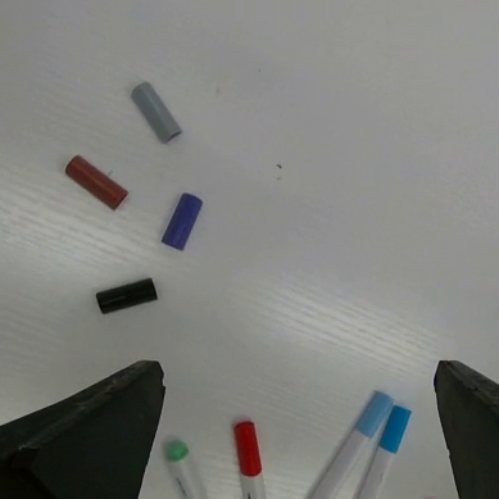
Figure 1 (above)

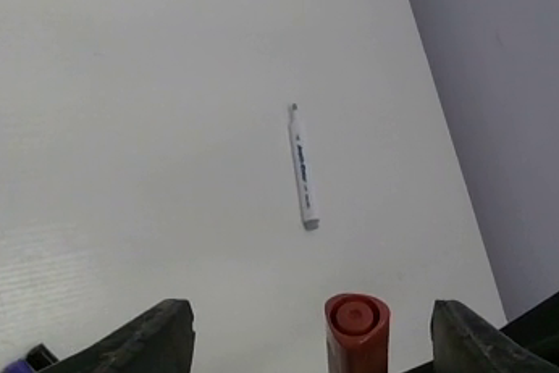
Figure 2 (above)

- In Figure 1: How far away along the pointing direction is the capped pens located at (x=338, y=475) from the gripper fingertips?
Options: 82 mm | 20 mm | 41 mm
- 41 mm
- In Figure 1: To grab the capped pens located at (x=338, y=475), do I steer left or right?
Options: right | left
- right
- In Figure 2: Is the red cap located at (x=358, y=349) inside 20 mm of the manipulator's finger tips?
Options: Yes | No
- No
